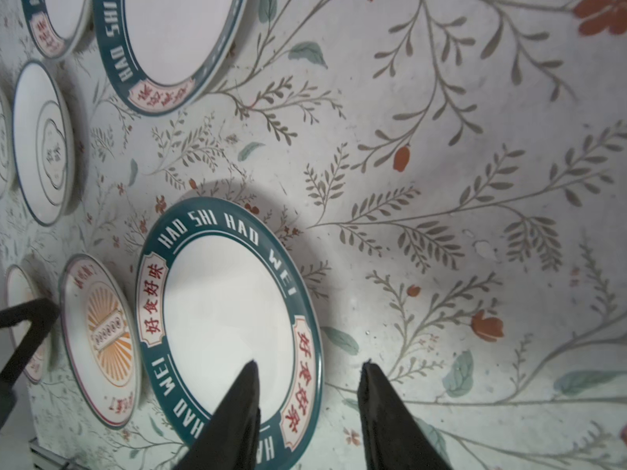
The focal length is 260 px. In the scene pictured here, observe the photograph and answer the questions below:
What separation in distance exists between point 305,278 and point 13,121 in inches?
18.88

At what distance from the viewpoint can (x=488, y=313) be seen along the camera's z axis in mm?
120

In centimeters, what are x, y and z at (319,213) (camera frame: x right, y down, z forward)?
(0.3, -1.2, 15.6)

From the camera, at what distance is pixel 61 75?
1.012ft

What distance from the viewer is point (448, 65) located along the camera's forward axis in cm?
11.7

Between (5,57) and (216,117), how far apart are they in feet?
1.619

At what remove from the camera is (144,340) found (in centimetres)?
24.5

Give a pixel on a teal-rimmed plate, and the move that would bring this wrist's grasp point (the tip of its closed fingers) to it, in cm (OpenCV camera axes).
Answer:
(223,300), offset (-6.8, -0.2, 10.5)

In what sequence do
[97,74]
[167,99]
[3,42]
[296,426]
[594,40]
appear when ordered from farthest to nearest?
[3,42]
[97,74]
[167,99]
[296,426]
[594,40]

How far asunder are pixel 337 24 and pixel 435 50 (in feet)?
0.178

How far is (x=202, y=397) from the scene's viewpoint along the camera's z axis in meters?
0.223

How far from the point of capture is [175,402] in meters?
0.232

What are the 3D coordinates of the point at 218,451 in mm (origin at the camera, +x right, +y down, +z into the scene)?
(-22, 46, 61)

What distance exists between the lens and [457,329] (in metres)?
0.127

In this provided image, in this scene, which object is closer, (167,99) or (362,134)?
(362,134)

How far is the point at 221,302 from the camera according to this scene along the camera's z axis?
0.201m

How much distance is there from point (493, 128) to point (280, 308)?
0.471ft

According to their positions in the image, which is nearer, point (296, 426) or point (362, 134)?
point (362, 134)
